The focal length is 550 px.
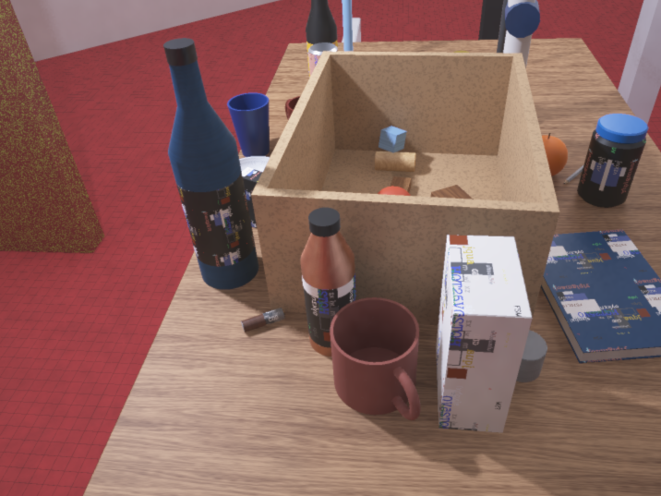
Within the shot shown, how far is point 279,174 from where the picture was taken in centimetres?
61.3

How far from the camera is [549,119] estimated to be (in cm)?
100.4

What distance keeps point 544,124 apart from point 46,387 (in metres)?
1.486

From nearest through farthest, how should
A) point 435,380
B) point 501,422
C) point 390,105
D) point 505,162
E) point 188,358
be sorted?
point 501,422 → point 435,380 → point 188,358 → point 505,162 → point 390,105

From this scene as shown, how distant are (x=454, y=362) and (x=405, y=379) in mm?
52

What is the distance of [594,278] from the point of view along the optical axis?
0.658 m

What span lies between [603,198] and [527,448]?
0.418m

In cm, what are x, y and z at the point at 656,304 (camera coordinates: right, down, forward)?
(36.8, 6.3, 62.1)

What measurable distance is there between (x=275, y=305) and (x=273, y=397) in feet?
0.411

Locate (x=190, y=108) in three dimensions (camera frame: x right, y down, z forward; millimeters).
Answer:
(-145, -144, 568)

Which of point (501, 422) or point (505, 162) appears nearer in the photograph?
point (501, 422)

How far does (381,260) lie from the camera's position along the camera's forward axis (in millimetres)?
589

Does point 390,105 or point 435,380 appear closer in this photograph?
point 435,380

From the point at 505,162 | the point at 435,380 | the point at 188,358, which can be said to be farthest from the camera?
the point at 505,162

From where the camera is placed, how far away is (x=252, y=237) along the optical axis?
69.5 cm

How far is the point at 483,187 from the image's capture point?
2.765 feet

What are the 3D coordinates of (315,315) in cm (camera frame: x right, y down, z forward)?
(-1.6, 7.1, 57.7)

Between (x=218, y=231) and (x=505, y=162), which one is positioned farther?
(x=505, y=162)

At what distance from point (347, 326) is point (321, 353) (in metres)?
0.057

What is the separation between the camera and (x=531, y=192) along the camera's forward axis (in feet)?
1.934

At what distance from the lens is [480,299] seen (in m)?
0.444

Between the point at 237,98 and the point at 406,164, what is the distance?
311 millimetres

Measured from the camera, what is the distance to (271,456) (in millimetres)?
524
